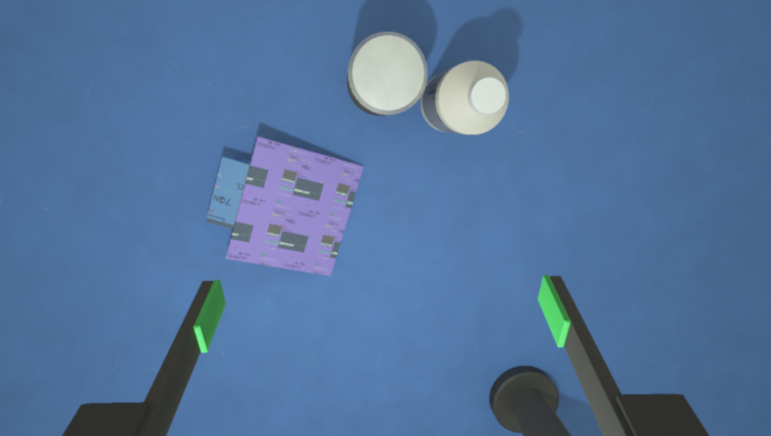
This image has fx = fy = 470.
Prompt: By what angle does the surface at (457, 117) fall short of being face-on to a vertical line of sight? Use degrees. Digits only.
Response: 55

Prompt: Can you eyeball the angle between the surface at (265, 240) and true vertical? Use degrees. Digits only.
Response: 73

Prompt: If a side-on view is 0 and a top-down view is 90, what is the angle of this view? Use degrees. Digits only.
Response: 77

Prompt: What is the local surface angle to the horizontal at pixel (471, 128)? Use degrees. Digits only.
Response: 55

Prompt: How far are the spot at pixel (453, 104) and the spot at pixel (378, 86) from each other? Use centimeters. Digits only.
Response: 7

